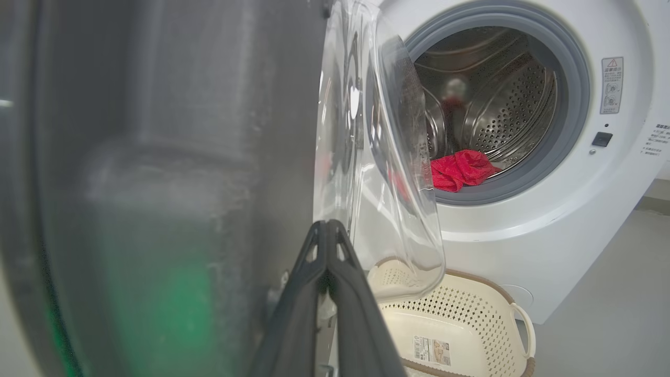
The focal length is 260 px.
> Depth reading at pixel 537,46 in mm? Return JSON.
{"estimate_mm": 343}
> What's the camera depth reading for pixel 551,265 in mm? Return JSON.
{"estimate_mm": 475}
> Is it the case that pixel 490,51 lies farther from the camera than pixel 565,248? Return JSON.
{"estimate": true}
> Give an estimate of the distance between pixel 530,303 and pixel 613,98. Use mm. Return JSON.
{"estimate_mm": 415}
